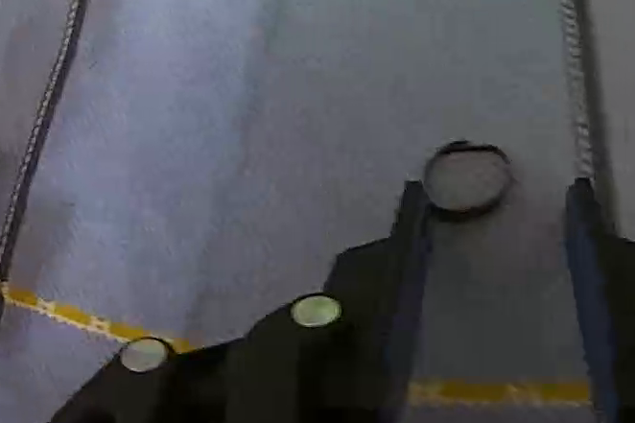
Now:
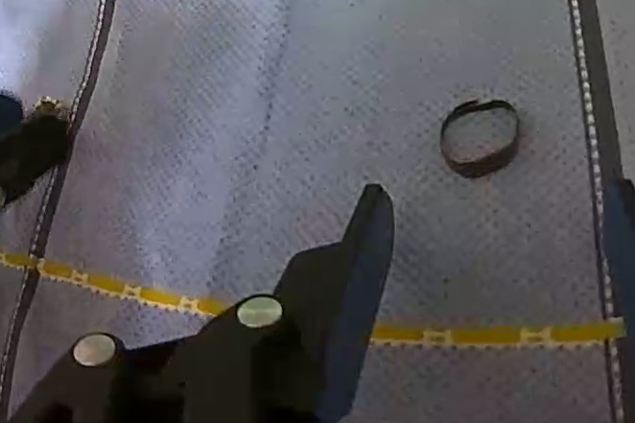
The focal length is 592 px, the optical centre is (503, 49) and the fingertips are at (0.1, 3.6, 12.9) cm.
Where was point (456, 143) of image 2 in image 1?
[442, 187]
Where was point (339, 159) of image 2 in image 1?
[318, 195]
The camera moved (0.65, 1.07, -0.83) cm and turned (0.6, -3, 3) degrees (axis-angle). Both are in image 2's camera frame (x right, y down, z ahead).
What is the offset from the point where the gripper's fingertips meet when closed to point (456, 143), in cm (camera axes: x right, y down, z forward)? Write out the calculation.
In image 1: (442, 187)
Lens distortion: small
Without the rotation = (442, 187) rotated by (-0.6, 3, -3) degrees = (481, 195)
Shift in y = 195 - 143 = 52 px
Pixels from centre = 195 - 49 = 146 px
Depth = (focal length × move down - pixels from centre × move ahead) / shift = (592 × 1.07 - 146 × (-0.83)) / 52 = (633.44 - (-121.18)) / 52 = 754.62 / 52 = 14.5 cm
Right of the camera = (x - centre x) × depth / focal length = (456 - 503) × 14.5 / 592 = -1.2 cm
Down from the camera = (y - centre y) × depth / focal length = (143 - 49) × 14.5 / 592 = 2.3 cm
From the fingertips = (right, down, depth) - fingertips = (-1.2, 2.3, 14.5) - (0.1, 3.6, 12.9) = (-1.3, -1.3, 1.6) cm
Between the fingers? no
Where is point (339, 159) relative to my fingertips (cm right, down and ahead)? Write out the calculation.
In image 1: (318, 195)
Lens distortion: too large to triangulate
Depth ≈ 14.1 cm
Right of the camera ≈ -4.1 cm
Down from the camera ≈ 2.7 cm
From the fingertips = (right, down, depth) - fingertips = (-4.1, 2.7, 14.1) - (0.1, 3.6, 12.9) = (-4.2, -0.9, 1.2) cm
Between the fingers? maybe
